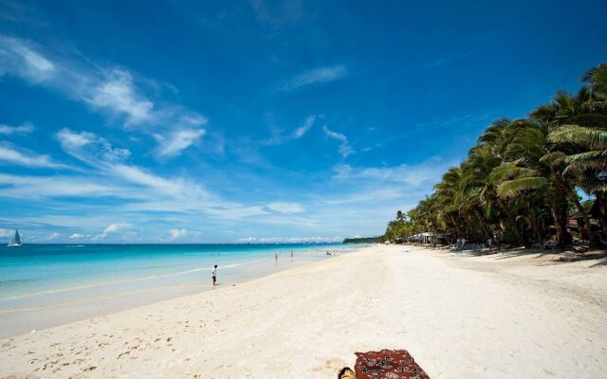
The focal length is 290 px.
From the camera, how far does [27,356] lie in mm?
6719

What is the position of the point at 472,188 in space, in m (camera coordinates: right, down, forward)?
(14.23, -0.12, 24.41)

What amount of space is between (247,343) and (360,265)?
1892 centimetres

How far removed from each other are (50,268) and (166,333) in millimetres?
35222

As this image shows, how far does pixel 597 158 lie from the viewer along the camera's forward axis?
11.3 metres

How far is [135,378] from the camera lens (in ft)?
17.1

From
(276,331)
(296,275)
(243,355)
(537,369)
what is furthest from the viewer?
(296,275)

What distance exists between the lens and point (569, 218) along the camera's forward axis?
23.9 meters

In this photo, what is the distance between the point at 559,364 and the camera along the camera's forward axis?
448 centimetres

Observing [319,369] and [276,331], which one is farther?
[276,331]

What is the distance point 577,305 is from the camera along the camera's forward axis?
7176mm

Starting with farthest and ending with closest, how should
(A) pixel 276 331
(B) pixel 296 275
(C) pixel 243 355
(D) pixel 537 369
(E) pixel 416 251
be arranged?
1. (E) pixel 416 251
2. (B) pixel 296 275
3. (A) pixel 276 331
4. (C) pixel 243 355
5. (D) pixel 537 369

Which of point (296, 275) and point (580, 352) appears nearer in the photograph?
point (580, 352)

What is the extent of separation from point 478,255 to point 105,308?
25672 millimetres

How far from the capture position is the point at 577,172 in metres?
14.1

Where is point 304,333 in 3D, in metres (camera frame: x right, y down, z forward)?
(0.03, 3.32, 6.66)

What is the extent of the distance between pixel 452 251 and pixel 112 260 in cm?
5138

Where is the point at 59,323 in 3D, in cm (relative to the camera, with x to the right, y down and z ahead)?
(-834, 458, 991)

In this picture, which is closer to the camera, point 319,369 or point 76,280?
point 319,369

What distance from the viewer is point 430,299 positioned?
8.86 meters

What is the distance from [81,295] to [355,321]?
1568 cm

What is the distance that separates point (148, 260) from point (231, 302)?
147 ft

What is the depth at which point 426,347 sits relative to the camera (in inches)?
210
